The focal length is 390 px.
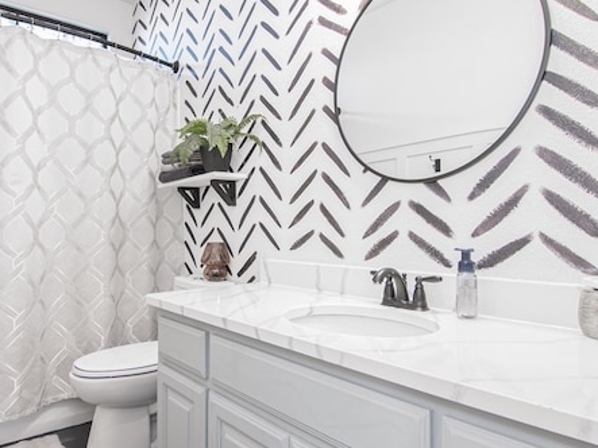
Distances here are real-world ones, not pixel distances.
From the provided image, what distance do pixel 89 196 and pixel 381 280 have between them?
63.9 inches

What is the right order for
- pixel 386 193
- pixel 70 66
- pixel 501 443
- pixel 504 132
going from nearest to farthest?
pixel 501 443 → pixel 504 132 → pixel 386 193 → pixel 70 66

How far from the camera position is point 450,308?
46.8 inches

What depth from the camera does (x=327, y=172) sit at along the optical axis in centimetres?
154

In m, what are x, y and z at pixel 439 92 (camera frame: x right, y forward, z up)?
(0.43, 1.24, 0.41)

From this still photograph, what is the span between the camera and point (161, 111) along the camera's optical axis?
234 cm

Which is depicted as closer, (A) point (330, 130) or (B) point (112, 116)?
(A) point (330, 130)

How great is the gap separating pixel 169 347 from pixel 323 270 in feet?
2.06

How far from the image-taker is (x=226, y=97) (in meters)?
2.05

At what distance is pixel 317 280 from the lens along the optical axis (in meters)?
1.54

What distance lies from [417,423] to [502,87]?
0.90 metres

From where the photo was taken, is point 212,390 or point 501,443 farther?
point 212,390

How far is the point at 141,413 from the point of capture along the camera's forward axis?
1762 millimetres

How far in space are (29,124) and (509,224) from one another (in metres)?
2.11

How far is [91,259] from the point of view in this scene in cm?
202

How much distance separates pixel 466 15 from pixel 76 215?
1926 millimetres

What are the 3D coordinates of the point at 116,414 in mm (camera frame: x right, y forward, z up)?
(-821, 1704, -859)

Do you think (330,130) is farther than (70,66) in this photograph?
No

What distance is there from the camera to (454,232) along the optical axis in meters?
1.20

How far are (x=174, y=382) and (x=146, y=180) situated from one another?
1.31 metres

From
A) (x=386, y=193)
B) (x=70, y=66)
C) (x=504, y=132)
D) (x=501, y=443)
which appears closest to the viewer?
(x=501, y=443)

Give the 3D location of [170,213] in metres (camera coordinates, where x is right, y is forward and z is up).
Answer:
(-0.79, 2.34, 0.06)

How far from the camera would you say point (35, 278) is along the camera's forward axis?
1853 mm
